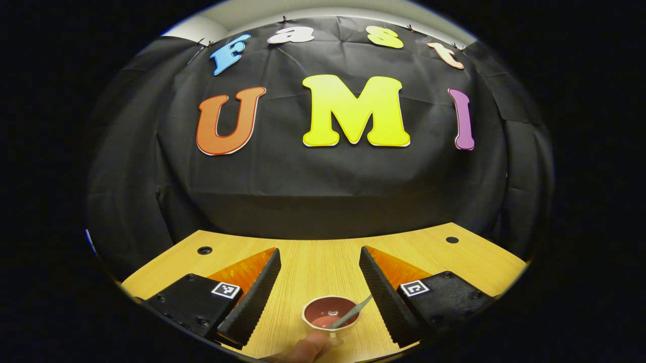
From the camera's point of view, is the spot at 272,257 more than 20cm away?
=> nope
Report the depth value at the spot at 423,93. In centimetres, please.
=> 42.4cm from the camera.
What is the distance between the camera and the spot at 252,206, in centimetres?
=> It's roughly 46.7cm from the lens.
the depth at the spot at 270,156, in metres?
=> Around 0.451m.
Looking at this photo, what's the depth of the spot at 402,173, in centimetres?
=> It's roughly 45.5cm from the lens.
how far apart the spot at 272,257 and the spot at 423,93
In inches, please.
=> Looks like 27.8in.
